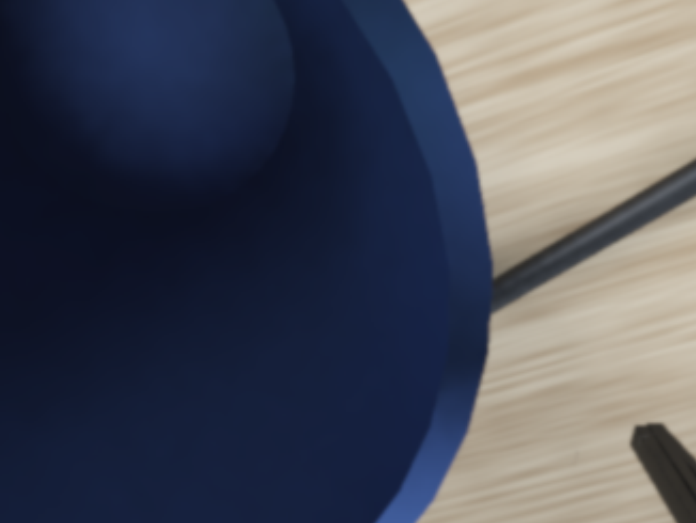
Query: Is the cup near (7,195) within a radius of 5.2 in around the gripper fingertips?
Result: yes
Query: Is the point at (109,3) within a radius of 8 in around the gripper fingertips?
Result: yes
